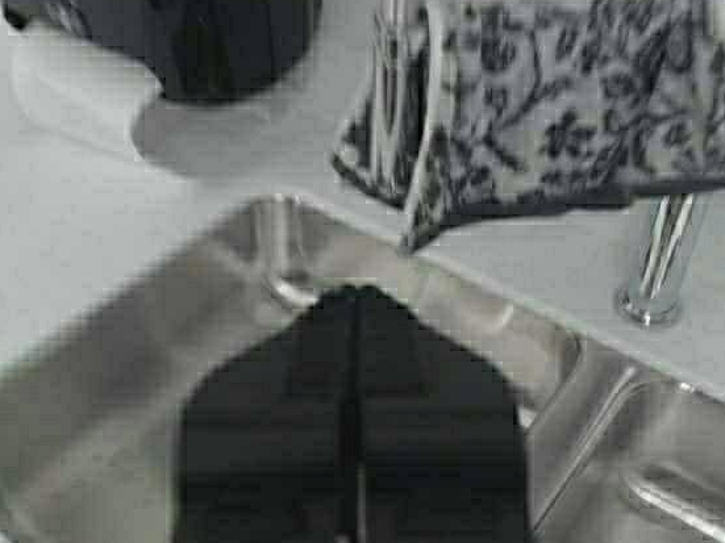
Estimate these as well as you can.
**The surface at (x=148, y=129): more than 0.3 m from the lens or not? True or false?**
true

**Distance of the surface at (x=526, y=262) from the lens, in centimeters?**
68.4

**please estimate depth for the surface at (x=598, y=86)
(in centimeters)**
46.9

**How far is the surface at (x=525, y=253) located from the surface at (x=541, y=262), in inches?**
0.6

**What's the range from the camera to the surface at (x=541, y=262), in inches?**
26.9

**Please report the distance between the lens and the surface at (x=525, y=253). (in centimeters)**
69.2

